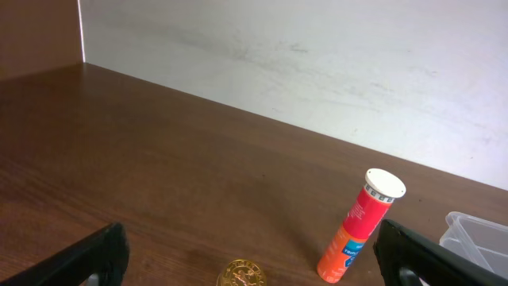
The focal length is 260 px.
Which should be considered farther from the gripper's fingertips, the container near (463, 238) or the white cap near (385, 183)?

the container

To put the gold lid where the white cap near (385, 183) is, should it go right or left in the photo?

right

Direction in the image for moving the gold lid to the white cap near (385, 183)? Answer up or down.

up

